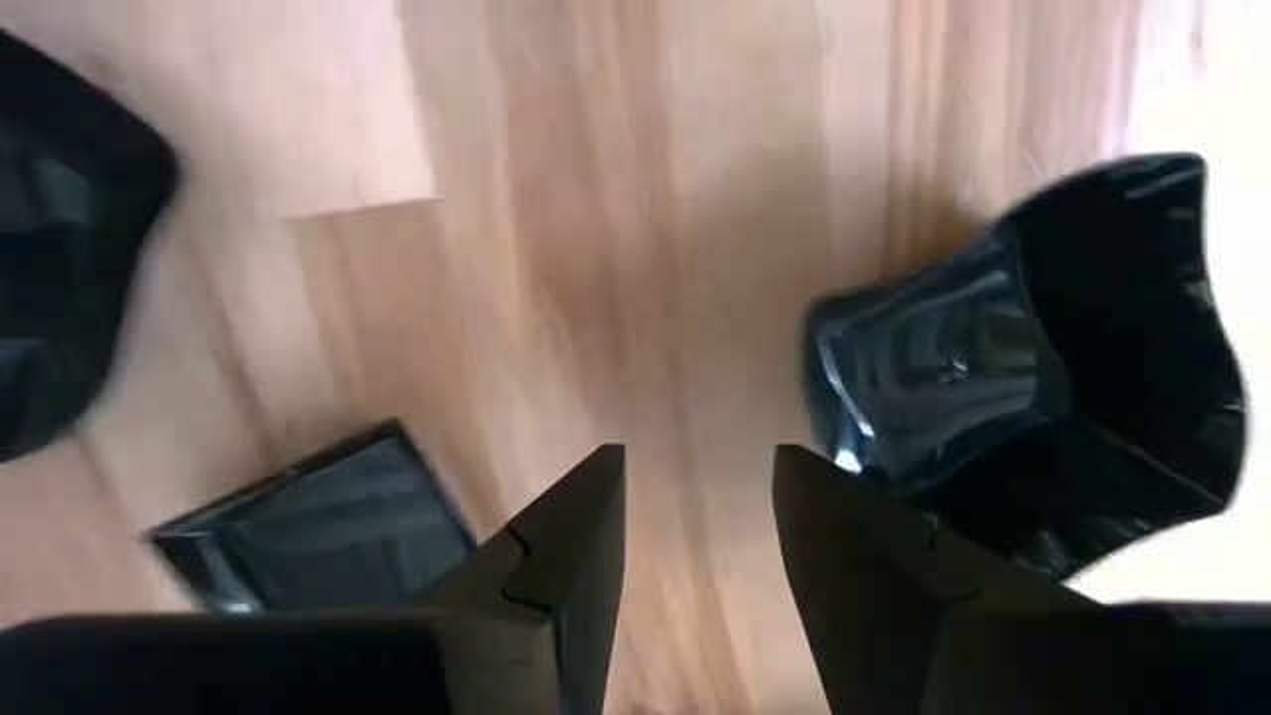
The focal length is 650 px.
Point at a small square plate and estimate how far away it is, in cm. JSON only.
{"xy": [318, 519], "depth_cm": 14.8}
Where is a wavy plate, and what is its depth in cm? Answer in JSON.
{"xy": [1033, 348], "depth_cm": 15.4}
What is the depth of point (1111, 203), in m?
0.128
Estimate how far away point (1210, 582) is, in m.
0.195
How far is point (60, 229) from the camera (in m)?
0.123
